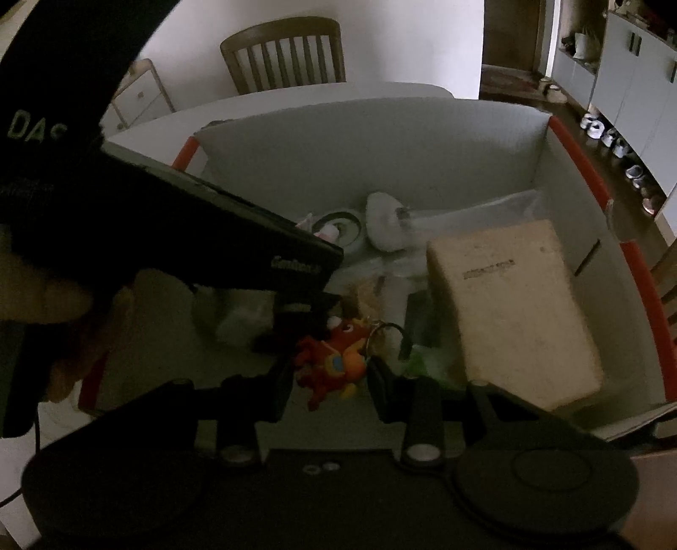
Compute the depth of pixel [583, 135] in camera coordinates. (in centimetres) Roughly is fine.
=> 145 centimetres from the camera.
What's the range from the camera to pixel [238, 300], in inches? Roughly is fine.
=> Somewhere near 8 inches.
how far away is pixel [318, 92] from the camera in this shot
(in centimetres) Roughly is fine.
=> 43 centimetres or so.
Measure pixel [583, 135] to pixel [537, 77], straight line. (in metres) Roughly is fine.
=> Around 0.87 metres.
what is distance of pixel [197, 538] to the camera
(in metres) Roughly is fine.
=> The camera is 0.03 metres from pixel [197, 538].
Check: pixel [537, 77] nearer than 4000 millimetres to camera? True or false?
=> True.
